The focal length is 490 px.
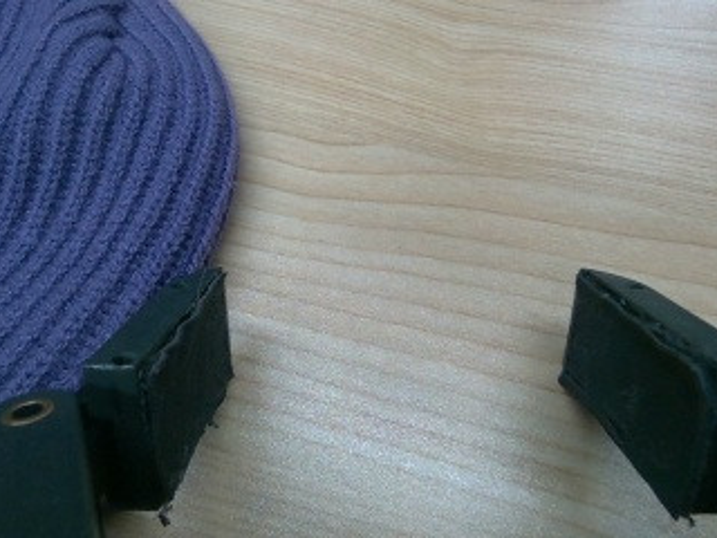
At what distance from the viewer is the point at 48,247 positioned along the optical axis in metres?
0.101

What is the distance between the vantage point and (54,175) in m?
0.123

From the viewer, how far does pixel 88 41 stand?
14.1 cm

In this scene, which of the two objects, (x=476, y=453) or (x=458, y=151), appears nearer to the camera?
(x=476, y=453)

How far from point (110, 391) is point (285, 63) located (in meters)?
0.125

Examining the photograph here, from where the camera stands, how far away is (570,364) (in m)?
0.099

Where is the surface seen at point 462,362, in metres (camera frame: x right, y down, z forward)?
(0.024, 0.022, 0.113)

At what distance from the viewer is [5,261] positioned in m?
0.097

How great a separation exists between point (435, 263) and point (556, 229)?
3.4 centimetres

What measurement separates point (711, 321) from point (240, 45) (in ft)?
0.509

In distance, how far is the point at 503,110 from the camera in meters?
0.148

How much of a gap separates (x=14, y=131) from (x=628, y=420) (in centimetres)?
15.1

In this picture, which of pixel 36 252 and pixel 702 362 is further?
pixel 36 252

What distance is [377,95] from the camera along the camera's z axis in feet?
0.493

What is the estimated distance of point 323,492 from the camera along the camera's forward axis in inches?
3.97

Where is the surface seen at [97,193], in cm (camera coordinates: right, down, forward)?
(-6.5, -1.9, 12.1)

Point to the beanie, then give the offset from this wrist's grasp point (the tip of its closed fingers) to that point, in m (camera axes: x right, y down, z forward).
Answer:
[25,191], offset (-0.092, -0.026, 0.009)

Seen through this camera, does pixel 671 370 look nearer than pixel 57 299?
Yes
